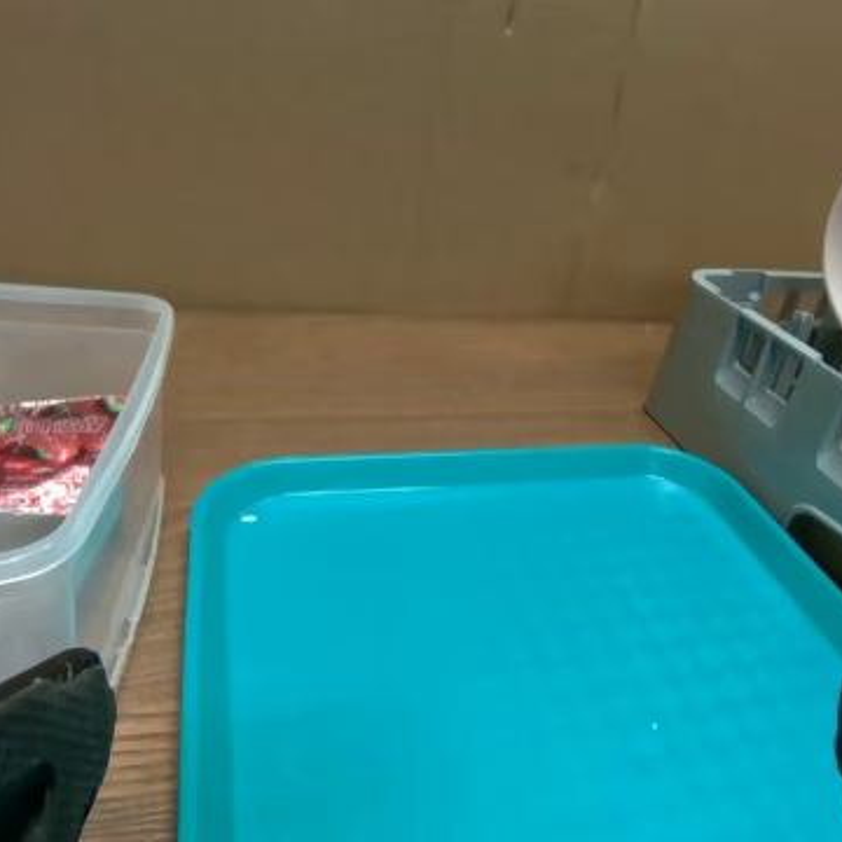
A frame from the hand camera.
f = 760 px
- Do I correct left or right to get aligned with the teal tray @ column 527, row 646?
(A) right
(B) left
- A
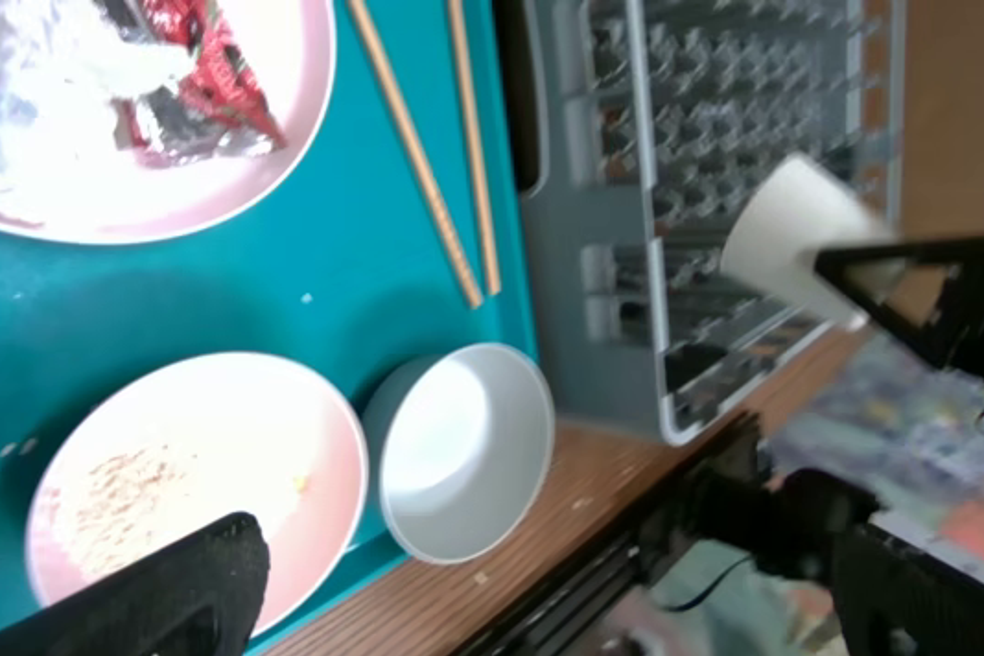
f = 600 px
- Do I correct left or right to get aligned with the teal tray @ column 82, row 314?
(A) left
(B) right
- A
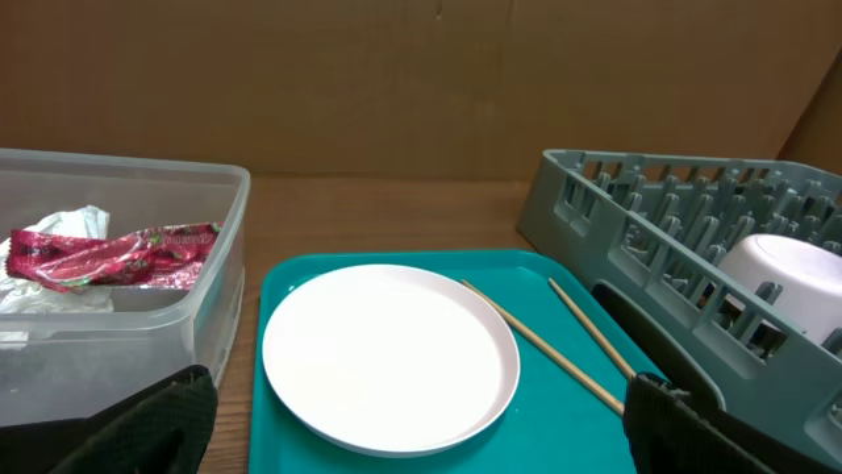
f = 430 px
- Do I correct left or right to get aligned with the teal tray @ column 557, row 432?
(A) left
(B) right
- B
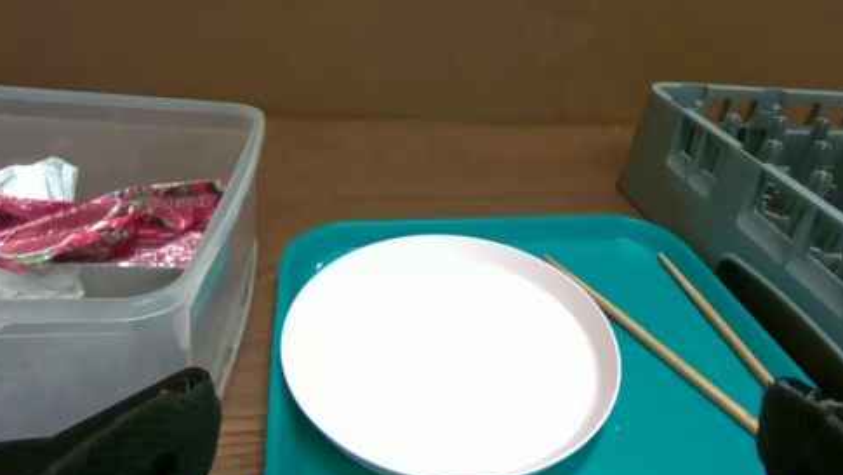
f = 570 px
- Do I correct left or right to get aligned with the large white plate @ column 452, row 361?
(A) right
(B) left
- B
